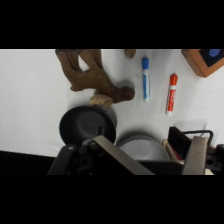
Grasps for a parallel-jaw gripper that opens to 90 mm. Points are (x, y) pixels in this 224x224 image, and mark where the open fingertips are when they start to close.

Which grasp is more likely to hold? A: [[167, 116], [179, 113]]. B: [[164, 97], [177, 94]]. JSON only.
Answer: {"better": "B", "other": "slips"}

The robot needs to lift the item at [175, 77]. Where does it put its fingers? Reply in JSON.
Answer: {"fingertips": [[164, 95], [176, 95]]}

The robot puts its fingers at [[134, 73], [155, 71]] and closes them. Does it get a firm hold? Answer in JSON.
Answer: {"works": true}

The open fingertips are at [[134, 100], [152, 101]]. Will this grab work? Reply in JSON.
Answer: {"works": false, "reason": "off_balance"}

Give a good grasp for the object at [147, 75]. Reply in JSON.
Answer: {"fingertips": [[138, 81], [152, 79]]}

